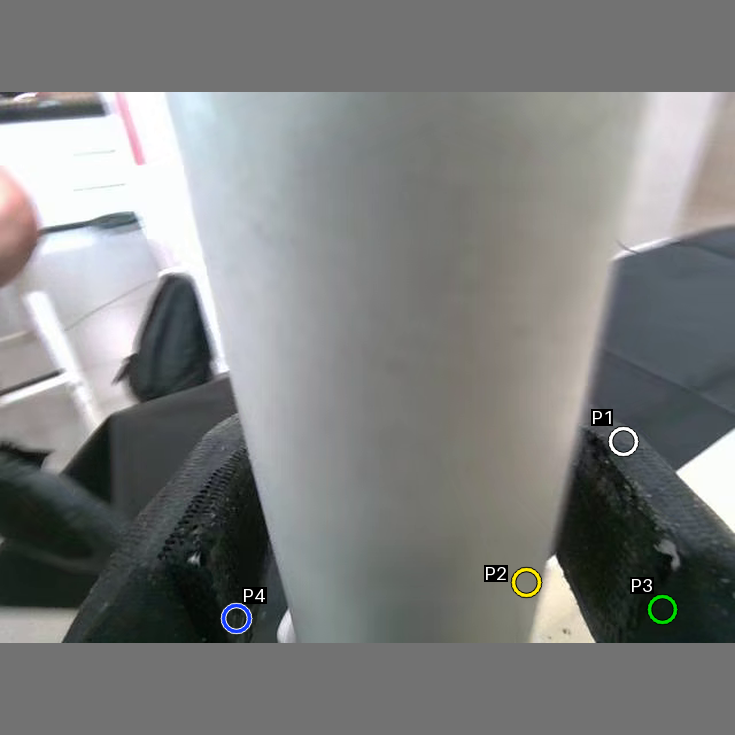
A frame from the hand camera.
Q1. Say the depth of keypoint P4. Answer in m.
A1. approximately 0.061 metres

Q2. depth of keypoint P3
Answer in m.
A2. approximately 0.058 metres

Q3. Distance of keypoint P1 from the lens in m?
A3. approximately 0.068 metres

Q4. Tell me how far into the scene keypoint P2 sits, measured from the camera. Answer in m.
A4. approximately 0.062 metres

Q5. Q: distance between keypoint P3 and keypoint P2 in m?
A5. approximately 0.016 metres

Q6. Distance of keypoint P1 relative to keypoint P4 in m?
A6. approximately 0.060 metres

